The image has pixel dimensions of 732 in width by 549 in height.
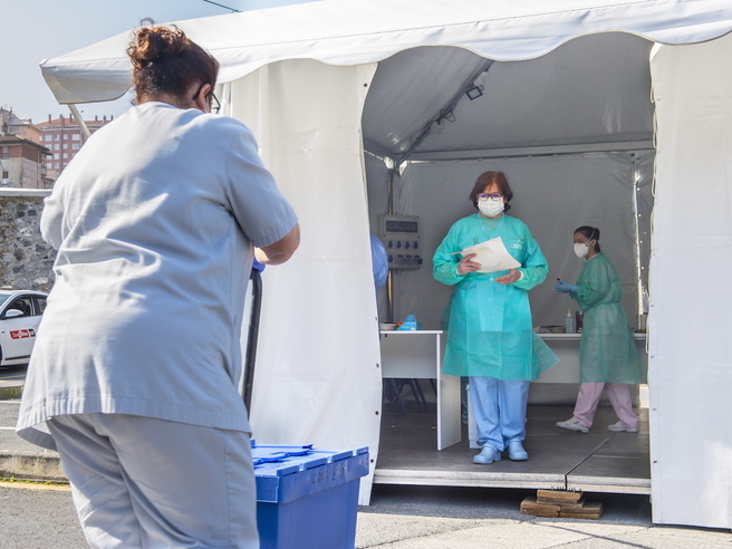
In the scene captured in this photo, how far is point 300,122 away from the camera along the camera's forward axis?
16.0ft

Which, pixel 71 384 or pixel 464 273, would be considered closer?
pixel 71 384

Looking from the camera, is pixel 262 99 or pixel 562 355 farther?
pixel 562 355

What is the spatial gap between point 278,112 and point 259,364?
1394 millimetres

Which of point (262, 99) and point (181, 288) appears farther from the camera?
point (262, 99)

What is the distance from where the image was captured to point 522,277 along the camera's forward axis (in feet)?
17.5

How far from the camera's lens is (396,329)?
5905 mm

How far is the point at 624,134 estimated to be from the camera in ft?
26.8

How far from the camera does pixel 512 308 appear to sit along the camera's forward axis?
5.35 m

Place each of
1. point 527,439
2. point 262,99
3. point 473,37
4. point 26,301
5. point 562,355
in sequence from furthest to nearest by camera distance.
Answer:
1. point 26,301
2. point 562,355
3. point 527,439
4. point 262,99
5. point 473,37

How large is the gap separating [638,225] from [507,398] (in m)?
3.69

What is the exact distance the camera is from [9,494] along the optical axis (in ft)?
17.1

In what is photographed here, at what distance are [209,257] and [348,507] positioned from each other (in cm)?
115

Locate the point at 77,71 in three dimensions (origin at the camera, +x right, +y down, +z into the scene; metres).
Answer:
(-1.58, -1.11, 4.86)

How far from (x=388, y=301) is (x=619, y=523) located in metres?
4.39

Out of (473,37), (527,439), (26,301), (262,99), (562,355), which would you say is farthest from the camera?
(26,301)

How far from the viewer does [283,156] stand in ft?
16.0

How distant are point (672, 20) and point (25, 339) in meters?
11.9

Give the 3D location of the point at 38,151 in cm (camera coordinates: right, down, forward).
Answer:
(-1647, -620, 4465)

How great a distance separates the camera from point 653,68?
170 inches

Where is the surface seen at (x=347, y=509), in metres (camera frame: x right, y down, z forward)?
(-0.05, 0.70, 2.63)

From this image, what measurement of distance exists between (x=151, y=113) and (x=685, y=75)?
3183mm

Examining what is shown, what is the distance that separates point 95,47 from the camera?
16.4 feet
